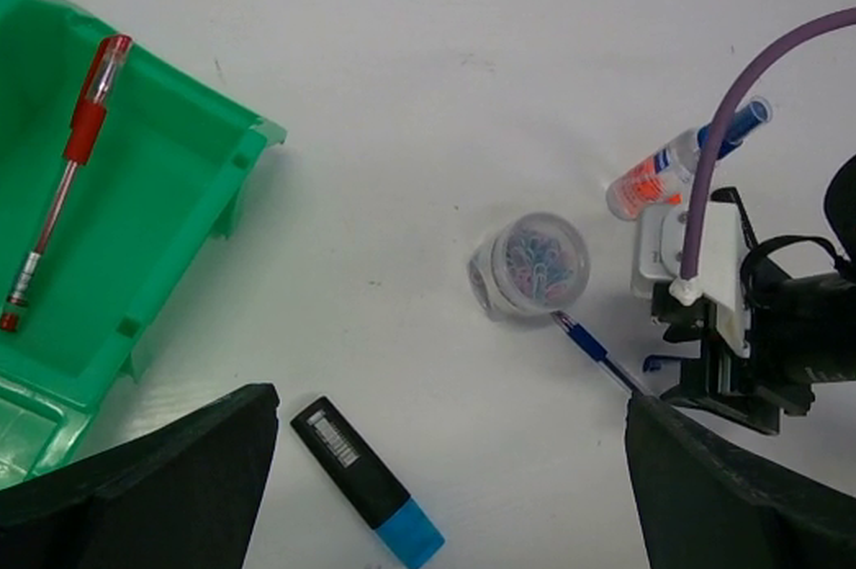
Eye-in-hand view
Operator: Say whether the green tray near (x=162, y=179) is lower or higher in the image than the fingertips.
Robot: higher
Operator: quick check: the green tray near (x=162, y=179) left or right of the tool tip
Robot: left
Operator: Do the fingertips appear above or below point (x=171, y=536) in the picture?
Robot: above
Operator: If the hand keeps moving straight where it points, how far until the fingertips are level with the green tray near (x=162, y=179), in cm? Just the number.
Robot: 19.7
